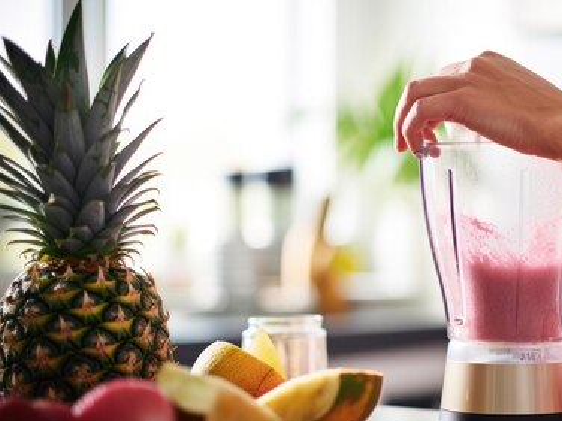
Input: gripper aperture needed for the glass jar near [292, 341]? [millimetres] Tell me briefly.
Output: Width-wise, the glass jar near [292, 341] comes in at 82 mm.
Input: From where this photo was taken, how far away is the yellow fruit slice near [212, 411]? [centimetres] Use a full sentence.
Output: Seen from the camera, the yellow fruit slice near [212, 411] lies at a depth of 163.0 cm.
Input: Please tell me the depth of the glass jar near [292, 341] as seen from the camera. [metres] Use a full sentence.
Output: From where the picture was taken, the glass jar near [292, 341] is about 2.214 m away.
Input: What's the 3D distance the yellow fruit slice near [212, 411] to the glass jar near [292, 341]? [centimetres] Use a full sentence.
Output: The estimated distance from the glass jar near [292, 341] to the yellow fruit slice near [212, 411] is 58.6 cm.
